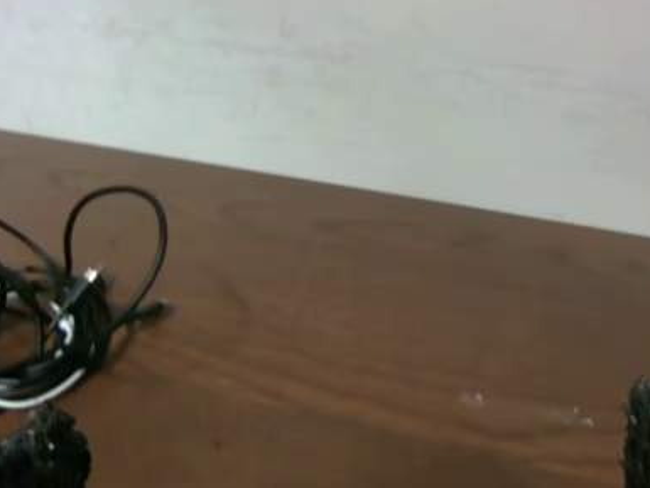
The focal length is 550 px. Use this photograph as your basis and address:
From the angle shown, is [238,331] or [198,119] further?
[198,119]

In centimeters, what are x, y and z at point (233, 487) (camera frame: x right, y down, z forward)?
(-4.7, 12.6, 28.1)

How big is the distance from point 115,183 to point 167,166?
0.07m

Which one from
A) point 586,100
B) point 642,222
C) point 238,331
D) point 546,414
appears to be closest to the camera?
point 546,414

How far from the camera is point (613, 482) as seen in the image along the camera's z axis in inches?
3.47

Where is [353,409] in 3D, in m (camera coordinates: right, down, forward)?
(0.018, 0.101, 0.332)

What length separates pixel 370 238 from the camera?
52.4 cm

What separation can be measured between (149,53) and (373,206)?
309 mm

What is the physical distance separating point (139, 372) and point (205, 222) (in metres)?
0.21

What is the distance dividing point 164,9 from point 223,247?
0.29 metres

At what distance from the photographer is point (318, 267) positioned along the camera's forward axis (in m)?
0.47

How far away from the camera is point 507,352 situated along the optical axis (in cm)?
38.6

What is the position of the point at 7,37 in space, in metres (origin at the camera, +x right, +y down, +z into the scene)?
(-0.378, -0.245, 0.664)

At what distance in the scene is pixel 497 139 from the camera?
0.57 metres

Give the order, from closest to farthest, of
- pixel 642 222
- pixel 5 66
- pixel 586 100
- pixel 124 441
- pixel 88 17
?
pixel 124 441
pixel 586 100
pixel 642 222
pixel 88 17
pixel 5 66

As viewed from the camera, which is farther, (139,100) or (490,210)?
(139,100)

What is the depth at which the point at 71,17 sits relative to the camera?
2.070 ft

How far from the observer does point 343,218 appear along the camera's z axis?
55.8cm

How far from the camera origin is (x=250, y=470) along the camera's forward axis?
0.954 feet

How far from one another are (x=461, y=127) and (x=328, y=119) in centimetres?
14.4

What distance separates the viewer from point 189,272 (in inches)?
17.98

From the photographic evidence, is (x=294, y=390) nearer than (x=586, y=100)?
Yes

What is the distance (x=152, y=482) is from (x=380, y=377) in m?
0.15
